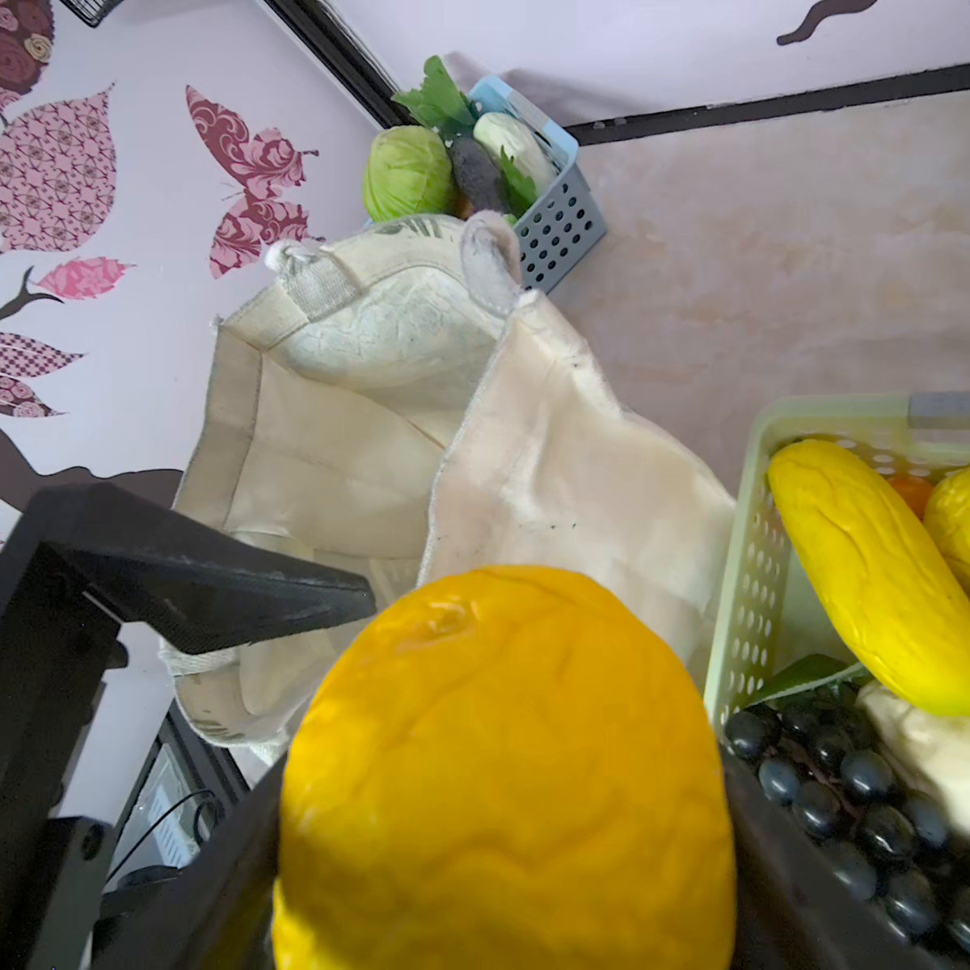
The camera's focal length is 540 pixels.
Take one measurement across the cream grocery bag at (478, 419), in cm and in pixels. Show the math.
Actual span ≈ 28.0 cm
Opposite edges: (214, 360), (710, 472)
Span in pixels = √((710 - 214)² + (472 - 360)²) = 508 px
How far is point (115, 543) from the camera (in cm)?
14.0
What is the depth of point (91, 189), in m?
0.527
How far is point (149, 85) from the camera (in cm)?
53.9
